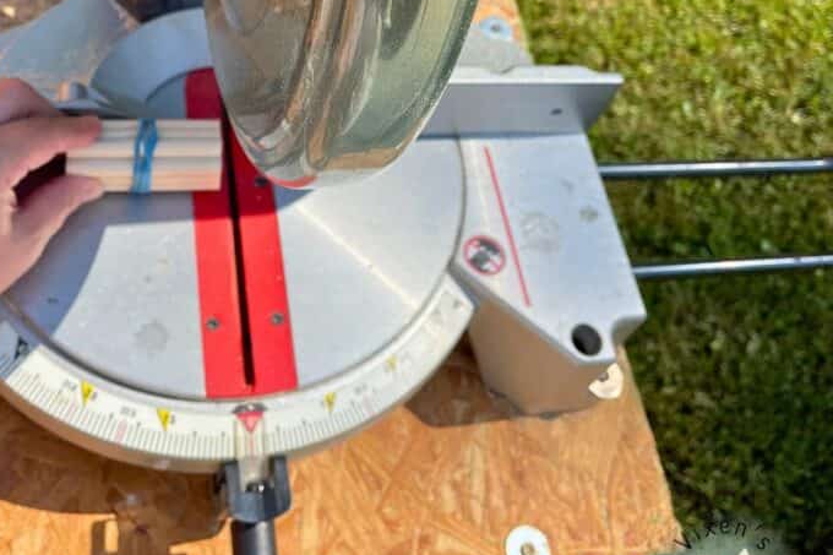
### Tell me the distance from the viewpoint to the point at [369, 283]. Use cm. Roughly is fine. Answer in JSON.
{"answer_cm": 81}

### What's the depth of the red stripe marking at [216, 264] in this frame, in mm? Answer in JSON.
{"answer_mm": 814}

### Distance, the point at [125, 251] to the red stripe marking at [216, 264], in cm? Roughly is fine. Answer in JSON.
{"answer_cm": 5}

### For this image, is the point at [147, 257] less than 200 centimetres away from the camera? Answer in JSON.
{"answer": true}

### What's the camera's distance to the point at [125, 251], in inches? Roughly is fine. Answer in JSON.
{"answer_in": 32}

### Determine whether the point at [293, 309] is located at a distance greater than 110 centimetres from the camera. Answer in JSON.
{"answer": false}

